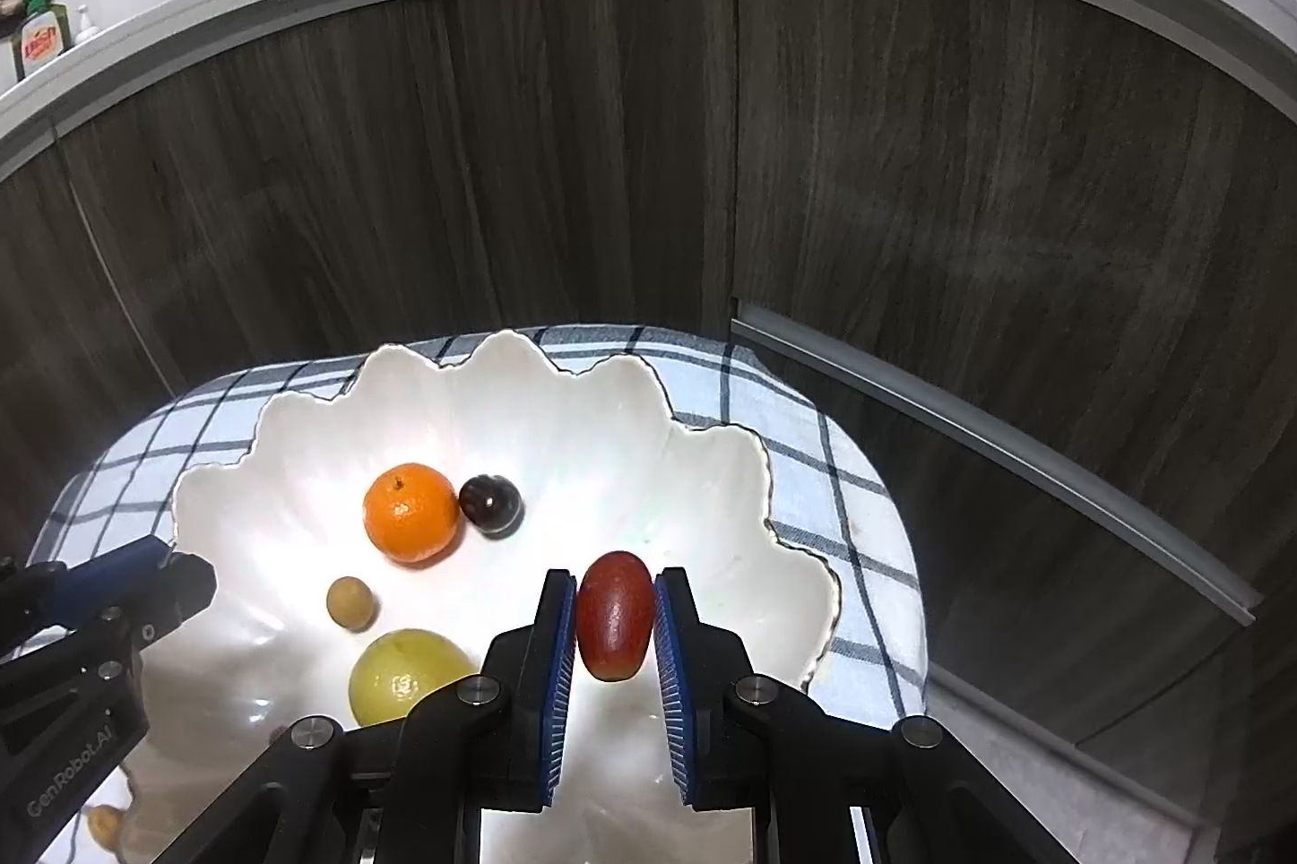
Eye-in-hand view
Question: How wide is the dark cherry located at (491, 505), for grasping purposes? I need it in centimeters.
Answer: 3.1 cm

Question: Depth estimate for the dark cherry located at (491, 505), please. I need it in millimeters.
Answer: 239 mm

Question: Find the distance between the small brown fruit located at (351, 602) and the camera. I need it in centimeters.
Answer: 21.0 cm

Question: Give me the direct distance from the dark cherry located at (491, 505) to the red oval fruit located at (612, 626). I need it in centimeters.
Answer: 13.8 cm

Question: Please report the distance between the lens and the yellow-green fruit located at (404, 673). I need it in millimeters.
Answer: 157 mm

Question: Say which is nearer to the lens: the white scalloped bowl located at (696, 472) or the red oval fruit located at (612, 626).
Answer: the red oval fruit

